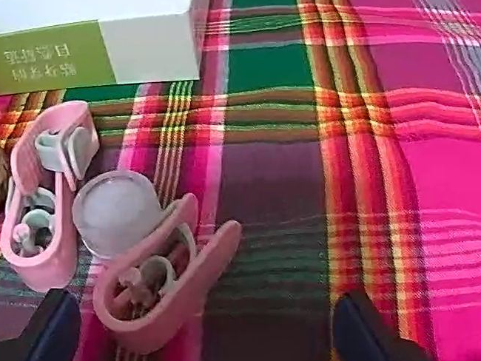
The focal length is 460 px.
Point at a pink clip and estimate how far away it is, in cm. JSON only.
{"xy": [182, 294], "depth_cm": 12.0}
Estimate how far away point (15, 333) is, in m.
0.130
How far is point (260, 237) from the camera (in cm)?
14.1
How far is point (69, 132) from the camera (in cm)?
15.0
